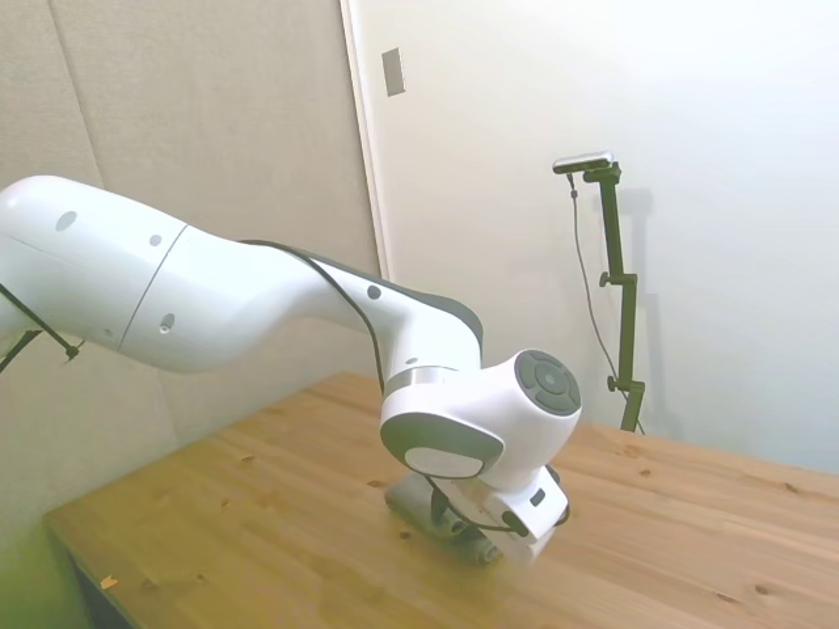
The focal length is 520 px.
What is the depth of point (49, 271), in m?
0.326
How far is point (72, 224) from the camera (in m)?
0.330
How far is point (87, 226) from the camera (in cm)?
33.3
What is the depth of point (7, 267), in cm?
31.9
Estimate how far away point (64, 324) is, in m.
0.346
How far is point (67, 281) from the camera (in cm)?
32.9
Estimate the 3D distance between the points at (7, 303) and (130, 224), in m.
0.087
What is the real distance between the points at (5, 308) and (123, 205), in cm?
9.7
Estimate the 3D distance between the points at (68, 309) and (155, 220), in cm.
8.1
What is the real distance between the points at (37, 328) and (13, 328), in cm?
1.4
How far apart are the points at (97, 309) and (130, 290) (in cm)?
2.5
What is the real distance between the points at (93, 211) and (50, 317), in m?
0.076
